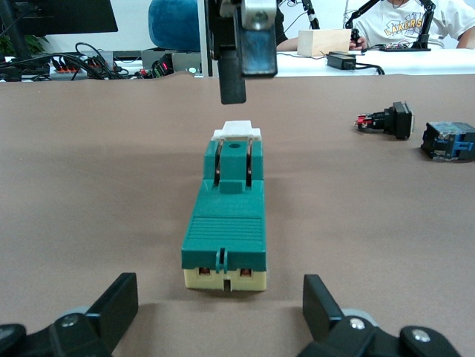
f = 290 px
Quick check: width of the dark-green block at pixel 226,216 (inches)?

~1.7 inches.

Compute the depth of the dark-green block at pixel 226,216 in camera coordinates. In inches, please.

~6.5 inches.

